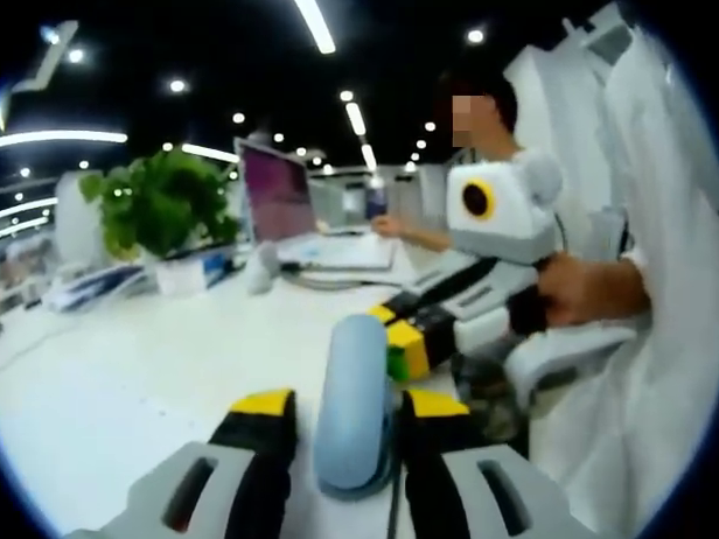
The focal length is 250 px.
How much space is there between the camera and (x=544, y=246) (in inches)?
4.66

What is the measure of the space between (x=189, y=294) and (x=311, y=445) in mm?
333

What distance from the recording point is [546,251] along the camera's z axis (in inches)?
4.77

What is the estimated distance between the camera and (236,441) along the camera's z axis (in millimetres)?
60

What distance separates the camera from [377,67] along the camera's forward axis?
2.53 metres

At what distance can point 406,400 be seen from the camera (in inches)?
4.04

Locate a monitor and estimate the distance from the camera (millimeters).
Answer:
(274, 189), 529 millimeters

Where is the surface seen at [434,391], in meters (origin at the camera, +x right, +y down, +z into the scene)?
(0.044, 0.071, 0.129)

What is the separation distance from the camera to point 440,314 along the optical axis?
117 millimetres

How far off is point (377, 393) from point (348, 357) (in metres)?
0.02

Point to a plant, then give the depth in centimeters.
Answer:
(160, 198), 29.4 centimeters

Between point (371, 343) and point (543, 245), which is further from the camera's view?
point (543, 245)

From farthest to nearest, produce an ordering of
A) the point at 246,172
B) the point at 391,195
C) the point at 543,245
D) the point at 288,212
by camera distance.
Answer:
the point at 391,195
the point at 288,212
the point at 246,172
the point at 543,245

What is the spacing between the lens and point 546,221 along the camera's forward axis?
0.374 ft

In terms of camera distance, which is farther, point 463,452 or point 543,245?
point 543,245

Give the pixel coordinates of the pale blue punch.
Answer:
(354, 403)

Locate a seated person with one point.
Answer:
(475, 140)

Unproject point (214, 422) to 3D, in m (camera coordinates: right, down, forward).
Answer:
(-0.079, 0.083, 0.100)

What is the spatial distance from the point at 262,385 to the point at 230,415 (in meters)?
0.07

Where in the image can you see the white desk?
(124, 373)

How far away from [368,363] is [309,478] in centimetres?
6.0

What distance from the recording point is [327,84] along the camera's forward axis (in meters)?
2.93
